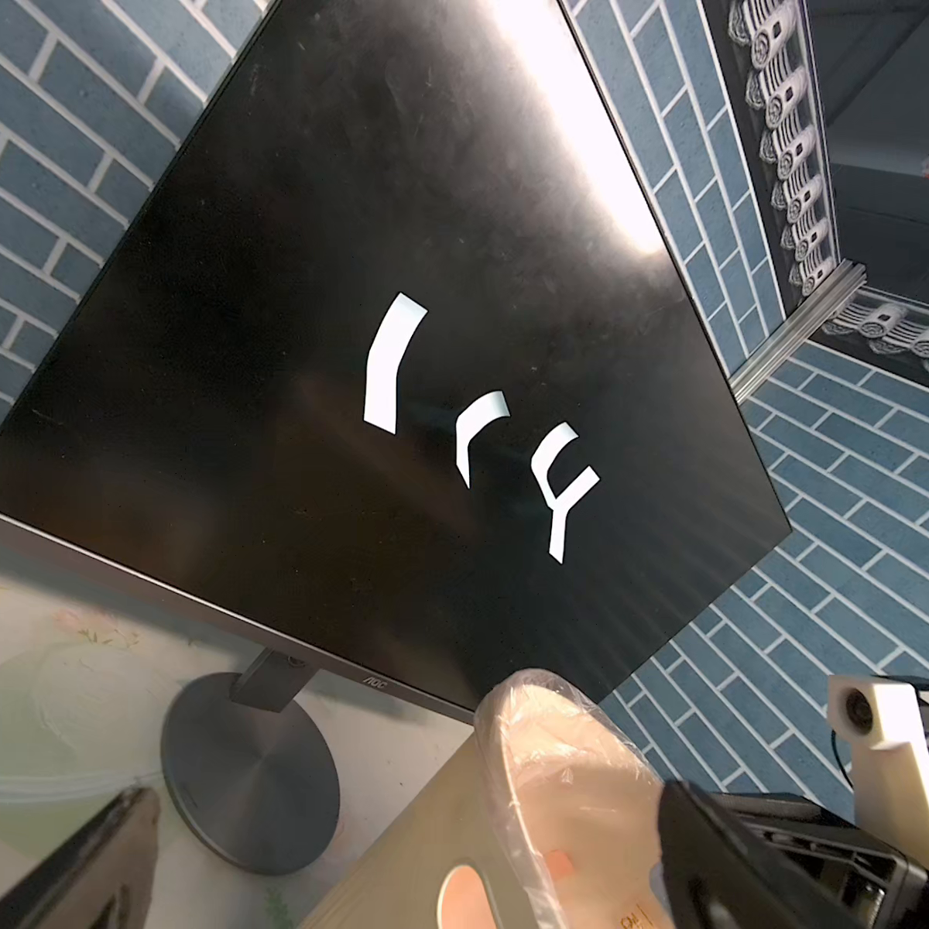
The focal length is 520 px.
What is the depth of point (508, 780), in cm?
22.2
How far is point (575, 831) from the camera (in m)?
0.366
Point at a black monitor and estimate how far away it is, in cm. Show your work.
Pixel: (375, 423)
Edge pixels: (282, 654), (616, 133)
Apparent size = sqrt((616 - 282)^2 + (654 - 133)^2) = 619 px
Real size: about 36.6 cm
Distance from the camera = focal length * real size / apparent size = 520 * 36.6 / 619 = 30.7 cm
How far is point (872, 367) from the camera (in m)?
0.767
